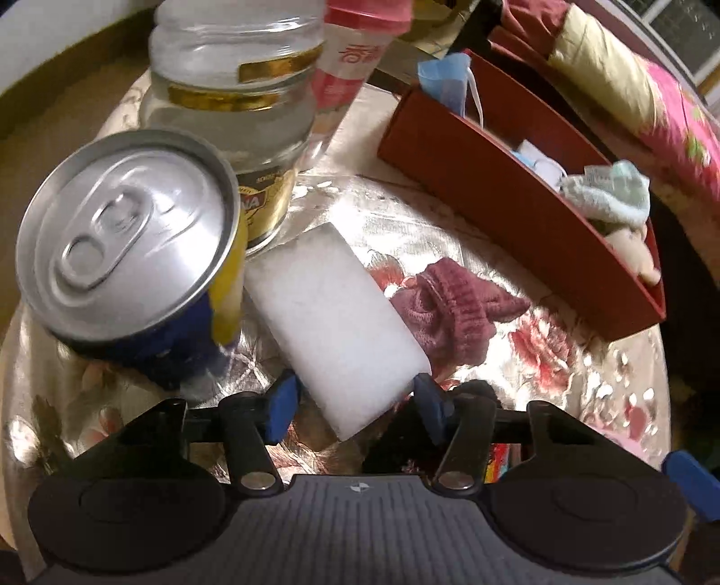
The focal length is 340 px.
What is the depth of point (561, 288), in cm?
24.5
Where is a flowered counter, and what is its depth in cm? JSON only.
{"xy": [562, 360], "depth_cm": 23.0}
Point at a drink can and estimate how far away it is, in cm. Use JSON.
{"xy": [131, 238], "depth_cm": 5.3}
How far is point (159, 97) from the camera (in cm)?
8.2
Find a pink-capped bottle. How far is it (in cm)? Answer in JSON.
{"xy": [346, 59], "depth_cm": 12.7}
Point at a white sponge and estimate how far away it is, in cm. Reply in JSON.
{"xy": [335, 315], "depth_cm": 15.1}
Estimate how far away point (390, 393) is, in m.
0.143
